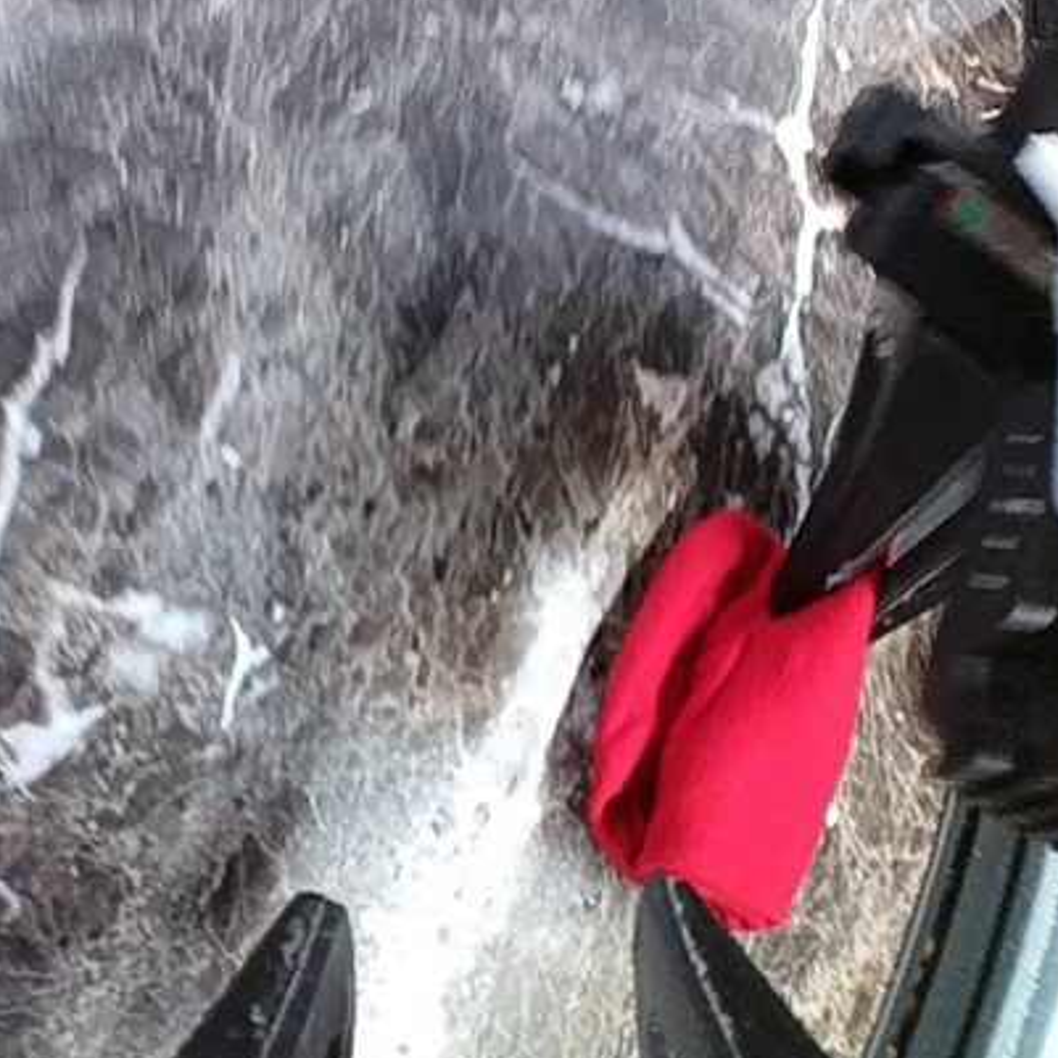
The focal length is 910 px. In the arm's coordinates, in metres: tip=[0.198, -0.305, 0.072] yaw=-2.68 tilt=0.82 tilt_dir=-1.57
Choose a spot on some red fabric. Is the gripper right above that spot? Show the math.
Red fabric: at (734, 700)
Spot straight below the gripper: (336, 847)
Offset right in the picture ≈ 0.067 m
Offset up in the picture ≈ 0.023 m
Picture right, in the arm's axes = (cos(yaw), sin(yaw)) = (cos(-2.68), sin(-2.68)) = (-0.895, -0.445)
Picture up, in the arm's axes = (-sin(yaw), cos(yaw)) = (0.445, -0.895)
Move = offset right × picture right + offset up × picture up = 0.067 × (-0.895, -0.445) + 0.023 × (0.445, -0.895) = (-0.050, -0.050) m
Goal = tip + move = (0.198, -0.305) + (-0.050, -0.050) = (0.148, -0.355) m
Length of the move = √((-0.050)² + (-0.050)²) = 0.071 m
Lined up (within 0.02 m)? 0.071 ≥ 0.02, so no
